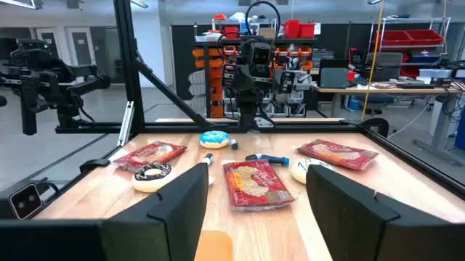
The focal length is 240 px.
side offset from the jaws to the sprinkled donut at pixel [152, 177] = 164 mm left
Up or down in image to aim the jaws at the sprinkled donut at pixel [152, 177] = down
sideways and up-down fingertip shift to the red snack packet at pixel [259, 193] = 32 mm right and 187 mm down
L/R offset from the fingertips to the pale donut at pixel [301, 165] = 125 mm right
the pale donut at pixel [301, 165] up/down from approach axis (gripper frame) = 177 mm down
